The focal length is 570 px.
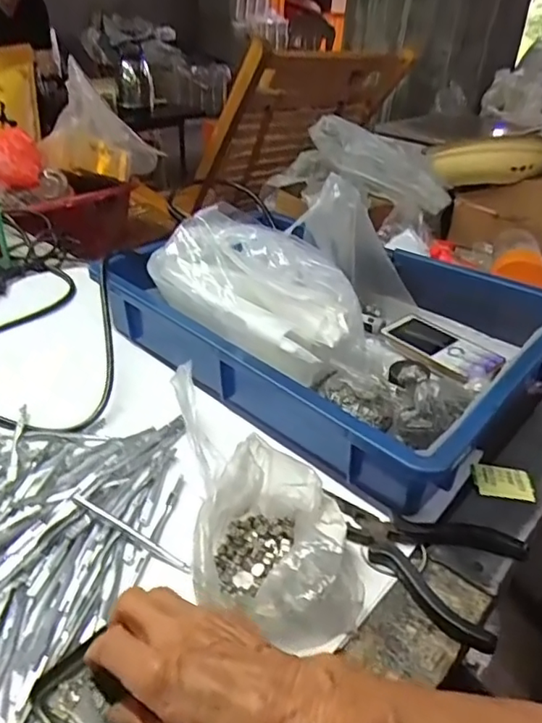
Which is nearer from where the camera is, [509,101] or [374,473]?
[374,473]

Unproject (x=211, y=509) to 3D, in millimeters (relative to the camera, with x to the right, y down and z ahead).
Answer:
(-38, 95, 368)

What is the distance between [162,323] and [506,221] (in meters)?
0.643

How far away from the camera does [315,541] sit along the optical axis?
0.387 metres

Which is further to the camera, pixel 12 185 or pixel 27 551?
pixel 12 185

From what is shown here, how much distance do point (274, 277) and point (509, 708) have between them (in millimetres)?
370

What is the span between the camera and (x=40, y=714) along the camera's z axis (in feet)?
0.996

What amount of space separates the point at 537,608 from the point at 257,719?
1013mm

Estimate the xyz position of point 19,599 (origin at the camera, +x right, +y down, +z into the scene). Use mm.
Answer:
(-158, 149, 358)

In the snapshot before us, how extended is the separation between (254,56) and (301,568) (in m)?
1.292

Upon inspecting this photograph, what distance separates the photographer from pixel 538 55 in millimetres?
1844

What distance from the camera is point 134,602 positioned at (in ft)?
1.017

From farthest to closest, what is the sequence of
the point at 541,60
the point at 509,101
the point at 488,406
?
the point at 541,60, the point at 509,101, the point at 488,406

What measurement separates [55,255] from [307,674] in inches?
27.86

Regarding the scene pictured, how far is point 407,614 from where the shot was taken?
0.371m

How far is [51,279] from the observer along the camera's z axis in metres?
0.756

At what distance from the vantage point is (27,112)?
124.8cm

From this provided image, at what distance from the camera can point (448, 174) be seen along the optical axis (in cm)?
90.3

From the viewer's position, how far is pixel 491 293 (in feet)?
1.970

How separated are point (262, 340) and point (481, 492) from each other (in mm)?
223

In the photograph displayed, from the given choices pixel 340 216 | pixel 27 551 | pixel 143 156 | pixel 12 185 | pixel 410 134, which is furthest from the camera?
pixel 410 134

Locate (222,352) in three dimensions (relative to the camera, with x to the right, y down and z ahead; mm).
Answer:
(-43, -8, 498)
